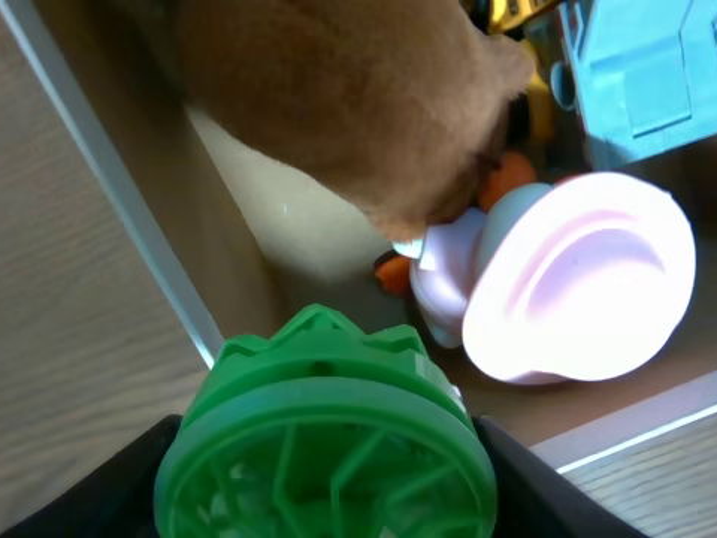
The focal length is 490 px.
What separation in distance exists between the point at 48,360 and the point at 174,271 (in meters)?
0.16

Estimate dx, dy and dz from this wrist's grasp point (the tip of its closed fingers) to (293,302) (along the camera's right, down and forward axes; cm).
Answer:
(-2.1, -1.9, 12.5)

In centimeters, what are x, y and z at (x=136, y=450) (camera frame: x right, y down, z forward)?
(-3.6, 3.0, 7.6)

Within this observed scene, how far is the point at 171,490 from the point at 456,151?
0.11m

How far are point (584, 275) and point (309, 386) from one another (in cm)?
8.6

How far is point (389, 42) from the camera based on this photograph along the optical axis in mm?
117

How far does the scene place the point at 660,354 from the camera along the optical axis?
15.3cm

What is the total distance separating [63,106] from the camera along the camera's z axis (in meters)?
0.10

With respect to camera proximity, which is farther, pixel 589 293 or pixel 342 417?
pixel 589 293

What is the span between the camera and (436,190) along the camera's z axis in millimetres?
150

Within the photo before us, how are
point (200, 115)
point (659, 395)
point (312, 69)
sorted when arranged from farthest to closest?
point (200, 115), point (659, 395), point (312, 69)

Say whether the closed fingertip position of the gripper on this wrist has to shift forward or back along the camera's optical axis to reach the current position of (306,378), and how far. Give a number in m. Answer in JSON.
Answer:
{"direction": "back", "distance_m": 0.026}

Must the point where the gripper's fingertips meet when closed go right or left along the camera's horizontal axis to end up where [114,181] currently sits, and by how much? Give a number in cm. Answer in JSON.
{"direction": "left", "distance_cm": 4.6}

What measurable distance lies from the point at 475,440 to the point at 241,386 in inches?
1.39

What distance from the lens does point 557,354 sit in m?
0.13

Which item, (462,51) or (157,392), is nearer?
(462,51)

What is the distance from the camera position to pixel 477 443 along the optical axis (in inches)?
2.80

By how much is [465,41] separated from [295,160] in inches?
2.10

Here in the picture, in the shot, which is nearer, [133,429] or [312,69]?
[312,69]

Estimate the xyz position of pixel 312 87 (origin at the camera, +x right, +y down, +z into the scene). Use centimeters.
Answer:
(-1.2, -4.5, 12.0)

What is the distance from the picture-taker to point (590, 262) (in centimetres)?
12.5

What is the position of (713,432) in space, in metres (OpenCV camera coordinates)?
(0.177, 0.082, 0.255)

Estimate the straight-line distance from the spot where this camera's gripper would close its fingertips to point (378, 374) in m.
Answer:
0.03

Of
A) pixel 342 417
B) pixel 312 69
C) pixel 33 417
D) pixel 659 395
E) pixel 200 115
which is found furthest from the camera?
pixel 33 417

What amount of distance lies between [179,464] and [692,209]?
0.23m

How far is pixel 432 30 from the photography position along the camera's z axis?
11.9cm

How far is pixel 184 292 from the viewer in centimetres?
11.4
